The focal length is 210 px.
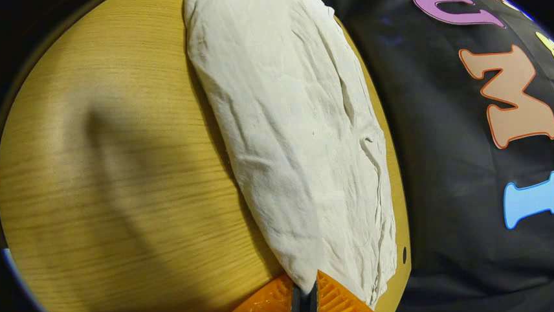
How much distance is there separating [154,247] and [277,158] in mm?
91

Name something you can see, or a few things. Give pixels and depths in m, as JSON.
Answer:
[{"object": "trousers", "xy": [288, 122], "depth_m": 0.170}]

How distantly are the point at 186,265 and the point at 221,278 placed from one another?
0.022 m

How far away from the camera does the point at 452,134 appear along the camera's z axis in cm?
46.5

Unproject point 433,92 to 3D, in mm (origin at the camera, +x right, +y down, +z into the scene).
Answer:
(488, -261, 507)

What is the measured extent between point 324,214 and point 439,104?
624 millimetres

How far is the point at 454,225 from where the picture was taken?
42.8cm

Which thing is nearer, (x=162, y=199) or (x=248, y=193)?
(x=162, y=199)

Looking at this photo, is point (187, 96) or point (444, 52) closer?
point (187, 96)

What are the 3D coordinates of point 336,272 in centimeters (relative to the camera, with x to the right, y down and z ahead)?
(4.9, 11.1, 14.6)

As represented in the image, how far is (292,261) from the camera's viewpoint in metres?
0.112

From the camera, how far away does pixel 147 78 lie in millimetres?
95

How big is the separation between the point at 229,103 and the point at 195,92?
2.4cm

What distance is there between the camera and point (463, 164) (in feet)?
1.421

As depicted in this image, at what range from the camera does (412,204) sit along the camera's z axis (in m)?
0.541

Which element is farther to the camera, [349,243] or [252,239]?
[349,243]

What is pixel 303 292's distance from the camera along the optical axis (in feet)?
0.315

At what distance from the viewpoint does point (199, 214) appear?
9.8 cm
